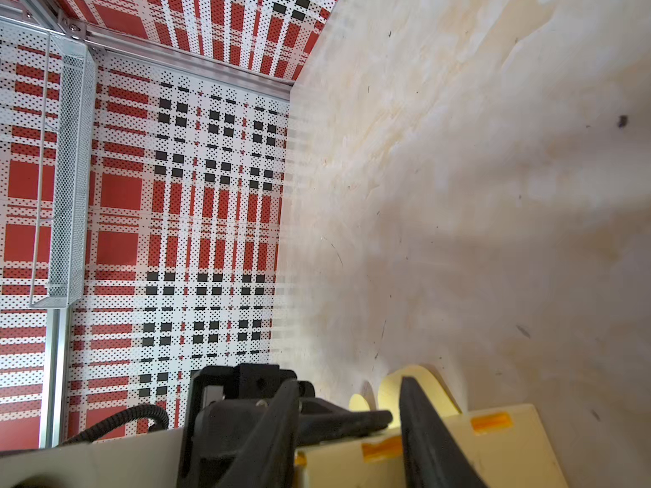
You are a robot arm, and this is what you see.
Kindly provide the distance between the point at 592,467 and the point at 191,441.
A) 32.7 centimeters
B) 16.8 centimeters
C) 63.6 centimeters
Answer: B
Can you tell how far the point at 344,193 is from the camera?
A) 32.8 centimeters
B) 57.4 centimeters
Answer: A
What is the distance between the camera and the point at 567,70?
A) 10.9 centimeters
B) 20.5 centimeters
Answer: A
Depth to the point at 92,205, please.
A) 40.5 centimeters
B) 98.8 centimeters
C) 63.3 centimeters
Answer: C
